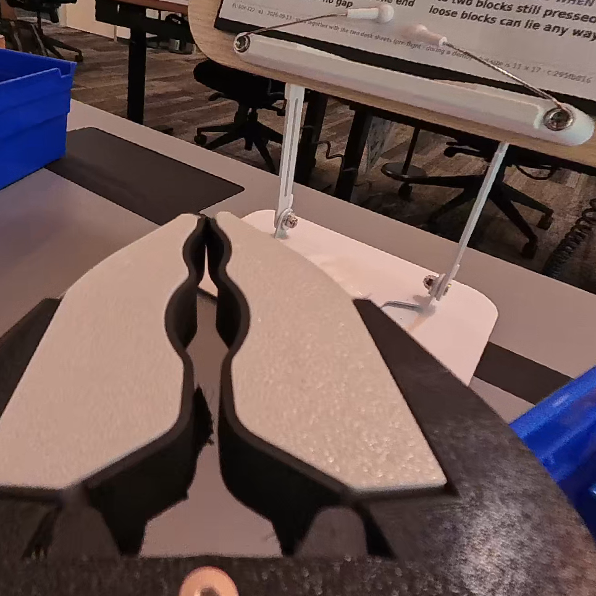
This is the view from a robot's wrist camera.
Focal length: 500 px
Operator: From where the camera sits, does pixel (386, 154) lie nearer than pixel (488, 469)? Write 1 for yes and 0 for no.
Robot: 0
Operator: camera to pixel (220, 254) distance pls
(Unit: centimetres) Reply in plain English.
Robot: From the lens, pixel (220, 254) is about 11.2 cm away.
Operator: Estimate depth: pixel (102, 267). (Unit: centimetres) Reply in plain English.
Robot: The depth of pixel (102, 267) is 9.8 cm.
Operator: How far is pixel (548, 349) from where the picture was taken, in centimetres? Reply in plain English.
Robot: The depth of pixel (548, 349) is 40.7 cm.
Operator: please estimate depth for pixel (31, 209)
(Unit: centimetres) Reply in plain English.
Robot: The photo places pixel (31, 209) at a depth of 40.9 cm.
